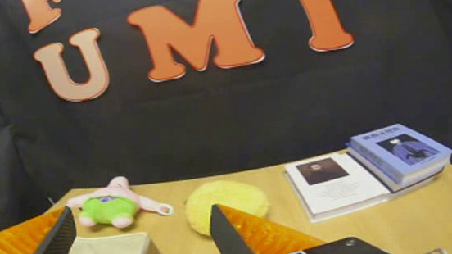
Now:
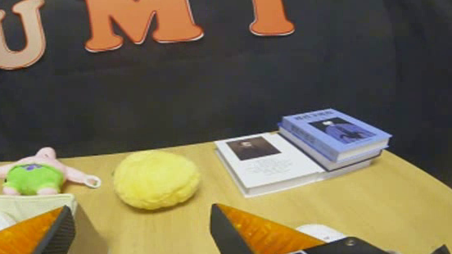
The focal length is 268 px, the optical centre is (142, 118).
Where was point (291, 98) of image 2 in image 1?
[360, 117]
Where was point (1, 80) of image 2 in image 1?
[69, 112]
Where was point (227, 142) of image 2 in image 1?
[296, 166]
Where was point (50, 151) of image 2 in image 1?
[123, 180]
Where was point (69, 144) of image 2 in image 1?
[144, 174]
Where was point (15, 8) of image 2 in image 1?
[72, 40]
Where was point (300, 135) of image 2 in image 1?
[367, 156]
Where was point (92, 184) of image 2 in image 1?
[164, 212]
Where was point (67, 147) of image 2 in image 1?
[142, 177]
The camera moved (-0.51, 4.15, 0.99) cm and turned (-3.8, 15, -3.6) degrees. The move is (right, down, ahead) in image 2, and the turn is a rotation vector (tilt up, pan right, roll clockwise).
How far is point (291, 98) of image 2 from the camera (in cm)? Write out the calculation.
In image 1: (360, 117)
Lens distortion: too large to triangulate
Depth by eye ≈ 80.8 cm
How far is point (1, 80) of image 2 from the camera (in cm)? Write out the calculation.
In image 1: (69, 112)
Lens distortion: too large to triangulate
Depth by eye ≈ 84.8 cm
